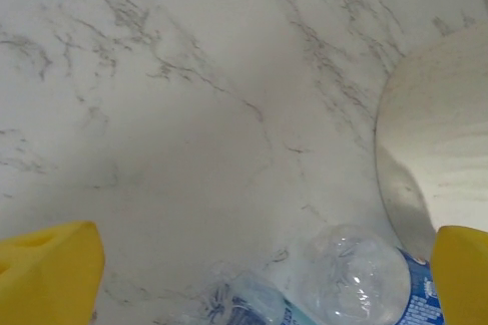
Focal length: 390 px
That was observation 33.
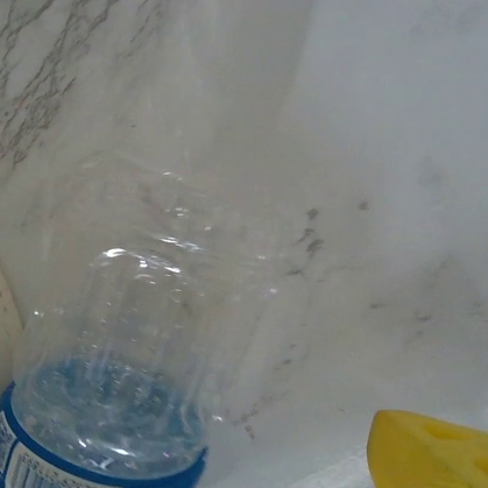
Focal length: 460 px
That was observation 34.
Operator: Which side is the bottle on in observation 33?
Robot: right
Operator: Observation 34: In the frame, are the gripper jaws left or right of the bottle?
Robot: right
